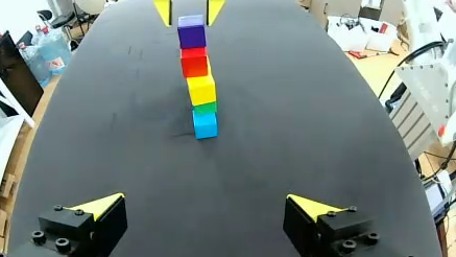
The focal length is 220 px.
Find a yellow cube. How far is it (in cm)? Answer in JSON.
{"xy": [201, 86], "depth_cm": 25.4}
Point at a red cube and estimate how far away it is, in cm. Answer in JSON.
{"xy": [192, 57], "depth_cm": 24.2}
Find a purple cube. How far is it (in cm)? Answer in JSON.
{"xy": [190, 26], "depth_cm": 22.8}
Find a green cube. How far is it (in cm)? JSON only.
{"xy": [207, 108], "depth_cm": 28.4}
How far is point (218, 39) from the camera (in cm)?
48.1
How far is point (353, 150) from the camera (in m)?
0.274
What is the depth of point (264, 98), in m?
0.354
